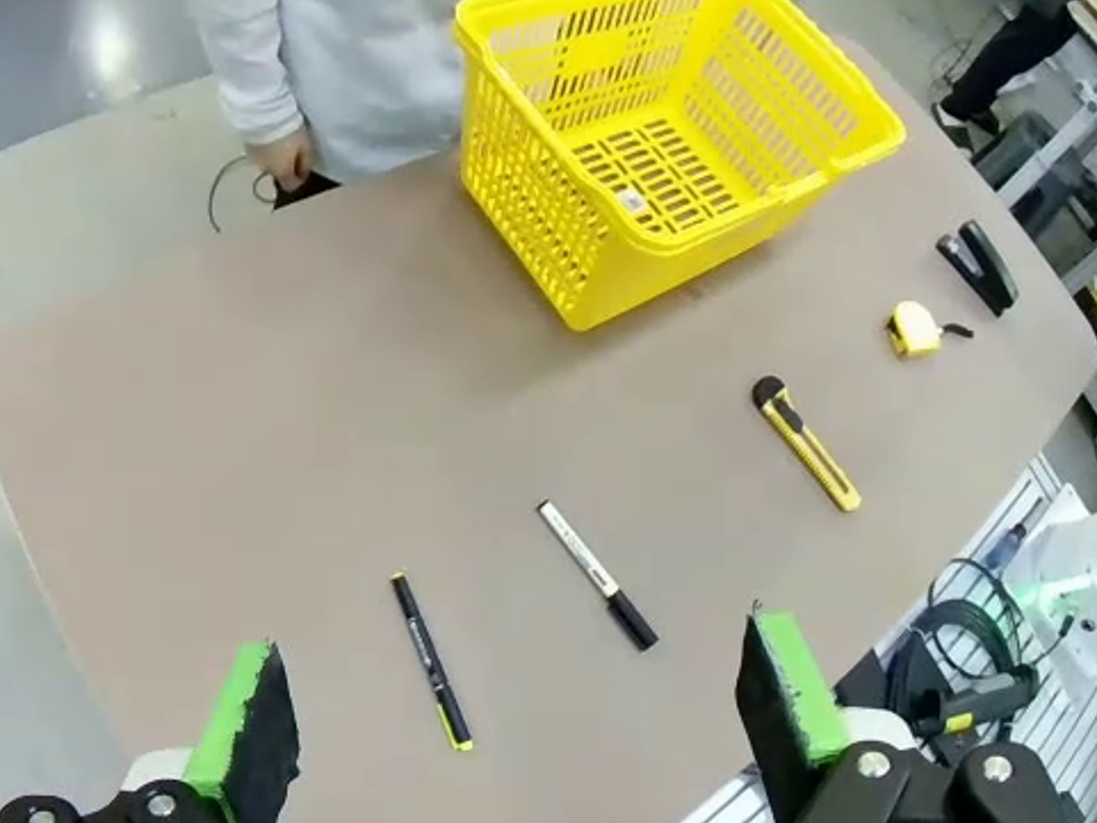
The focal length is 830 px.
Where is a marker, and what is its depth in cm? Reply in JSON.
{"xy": [621, 607], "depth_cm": 59.9}
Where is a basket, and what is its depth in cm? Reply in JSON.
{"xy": [662, 112], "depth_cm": 83.2}
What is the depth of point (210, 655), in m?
0.54
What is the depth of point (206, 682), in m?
0.53
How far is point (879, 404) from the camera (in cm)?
74.0
